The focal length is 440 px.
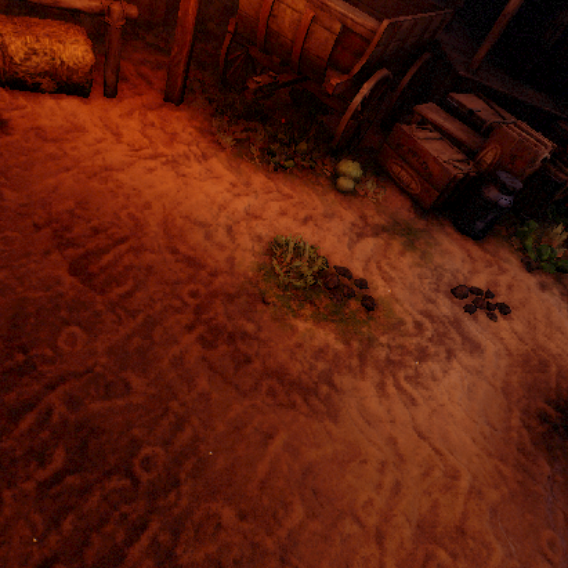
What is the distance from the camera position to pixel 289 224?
456 cm

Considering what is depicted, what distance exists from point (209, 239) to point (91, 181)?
1165 millimetres

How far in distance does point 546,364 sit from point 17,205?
16.6ft

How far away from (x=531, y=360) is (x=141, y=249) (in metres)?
3.84

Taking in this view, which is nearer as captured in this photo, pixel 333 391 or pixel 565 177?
pixel 333 391

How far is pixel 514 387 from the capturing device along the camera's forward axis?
407cm

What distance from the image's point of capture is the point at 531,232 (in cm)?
616

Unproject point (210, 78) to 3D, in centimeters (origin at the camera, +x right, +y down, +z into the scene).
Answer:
(-104, -284, 629)

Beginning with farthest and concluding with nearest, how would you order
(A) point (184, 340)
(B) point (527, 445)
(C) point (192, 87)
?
(C) point (192, 87), (B) point (527, 445), (A) point (184, 340)

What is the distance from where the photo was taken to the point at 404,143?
5.83 meters

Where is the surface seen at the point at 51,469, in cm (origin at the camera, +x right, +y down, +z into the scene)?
(-124, 99, 223)

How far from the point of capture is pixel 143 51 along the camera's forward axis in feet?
20.2

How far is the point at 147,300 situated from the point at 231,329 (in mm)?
671

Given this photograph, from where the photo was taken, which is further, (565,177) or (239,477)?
(565,177)

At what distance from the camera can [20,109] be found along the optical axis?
4.28 m

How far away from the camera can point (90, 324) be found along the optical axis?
2.97 metres

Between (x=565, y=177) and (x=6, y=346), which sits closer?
(x=6, y=346)

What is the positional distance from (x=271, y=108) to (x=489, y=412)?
4.66 meters

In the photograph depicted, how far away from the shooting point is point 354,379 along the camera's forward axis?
3466 mm

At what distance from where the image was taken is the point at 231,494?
2.52 metres

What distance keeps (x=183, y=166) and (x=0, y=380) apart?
283cm

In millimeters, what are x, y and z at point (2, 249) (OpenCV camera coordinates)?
(-2036, -243, 3104)

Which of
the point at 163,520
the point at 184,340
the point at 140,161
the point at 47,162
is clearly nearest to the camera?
the point at 163,520
